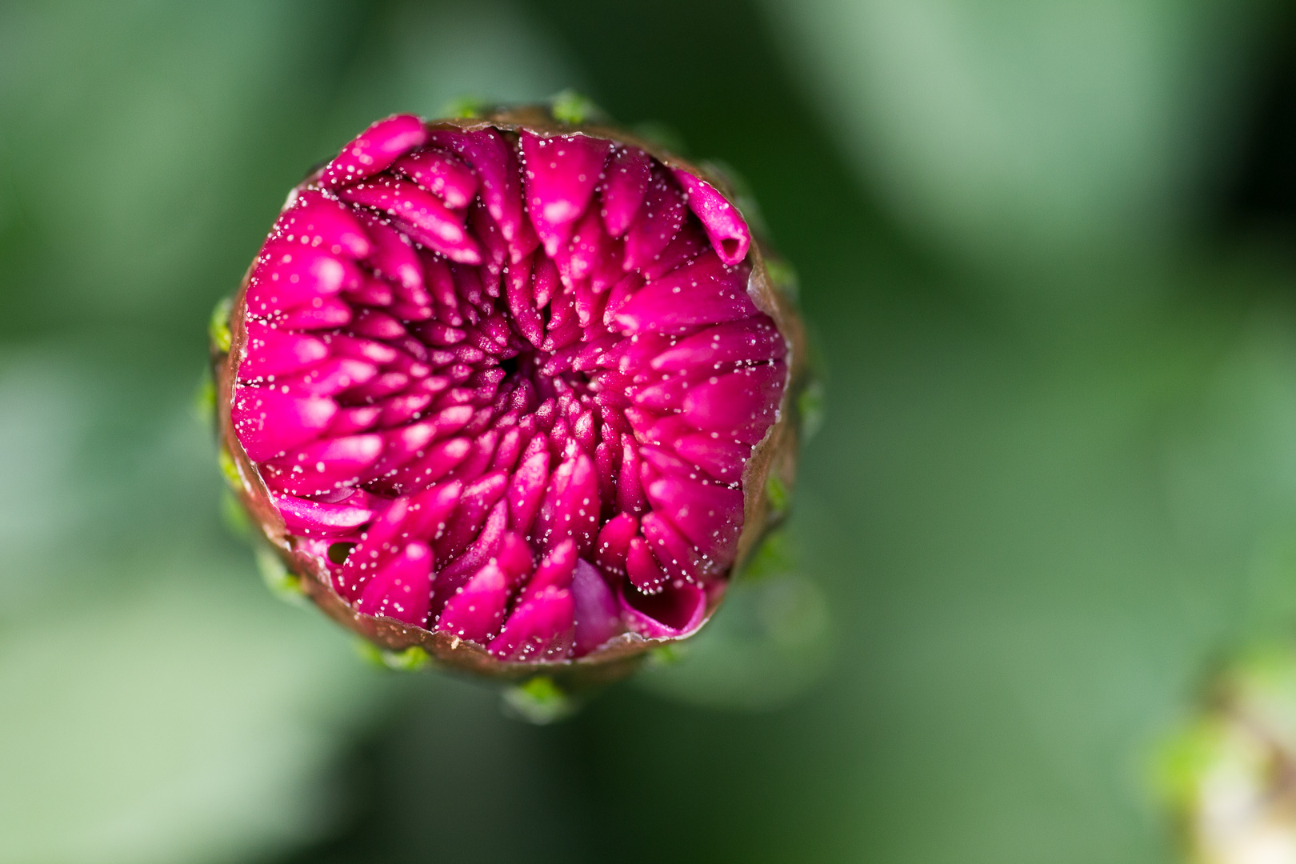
- Can you measure the green sepal near (392,657) to the magenta petal near (690,298)? Answer in mm.
- 12 mm
- Planning a pinch grasp on the spiral petal arrangement: how wide is it? Answer in mm.
- 13 mm
- depth of the magenta petal near (690,298)
(A) 49 mm
(B) 83 mm
- (A) 49 mm
